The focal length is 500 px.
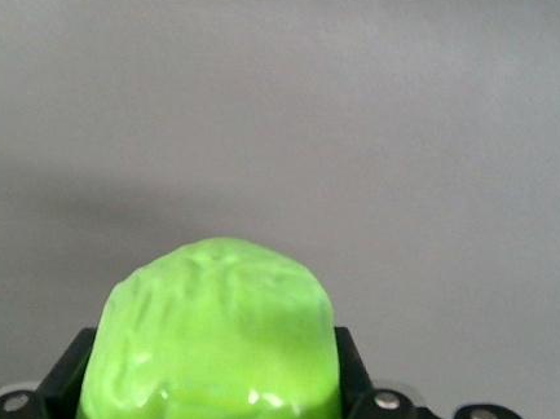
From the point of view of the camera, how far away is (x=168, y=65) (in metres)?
0.461

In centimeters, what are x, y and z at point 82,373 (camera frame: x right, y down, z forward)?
(-5.1, 4.2, 12.7)

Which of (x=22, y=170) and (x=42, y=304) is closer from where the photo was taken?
(x=22, y=170)

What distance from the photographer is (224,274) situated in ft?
0.399

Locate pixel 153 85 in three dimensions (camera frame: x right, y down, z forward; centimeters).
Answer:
(-12.1, -11.8, 46.5)

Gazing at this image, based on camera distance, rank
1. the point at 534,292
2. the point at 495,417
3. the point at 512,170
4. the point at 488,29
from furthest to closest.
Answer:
the point at 534,292
the point at 512,170
the point at 488,29
the point at 495,417

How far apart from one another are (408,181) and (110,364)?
425 millimetres

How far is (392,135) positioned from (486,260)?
161 millimetres

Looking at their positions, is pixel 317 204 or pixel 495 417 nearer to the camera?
pixel 495 417

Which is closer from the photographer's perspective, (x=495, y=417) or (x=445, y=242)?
(x=495, y=417)

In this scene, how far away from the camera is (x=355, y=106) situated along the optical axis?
0.478 metres

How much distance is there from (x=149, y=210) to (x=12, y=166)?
0.475 ft

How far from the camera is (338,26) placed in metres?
0.459

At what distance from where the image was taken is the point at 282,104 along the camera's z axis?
18.68 inches

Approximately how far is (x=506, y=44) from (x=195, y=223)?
1.109 ft

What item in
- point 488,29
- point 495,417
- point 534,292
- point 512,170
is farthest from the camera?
point 534,292

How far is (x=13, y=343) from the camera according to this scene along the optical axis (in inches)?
20.69

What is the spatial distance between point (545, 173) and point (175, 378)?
0.489 meters

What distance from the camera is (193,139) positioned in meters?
0.479

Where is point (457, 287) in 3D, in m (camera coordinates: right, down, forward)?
(0.178, 0.078, 0.527)

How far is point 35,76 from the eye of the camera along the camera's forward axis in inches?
18.01

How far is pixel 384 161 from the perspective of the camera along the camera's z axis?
1.614 ft

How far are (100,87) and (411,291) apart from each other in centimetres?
37.1
